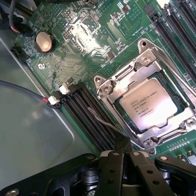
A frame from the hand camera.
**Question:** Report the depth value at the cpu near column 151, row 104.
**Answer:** 14.9 cm.

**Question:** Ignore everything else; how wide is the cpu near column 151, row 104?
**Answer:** 4.3 cm.

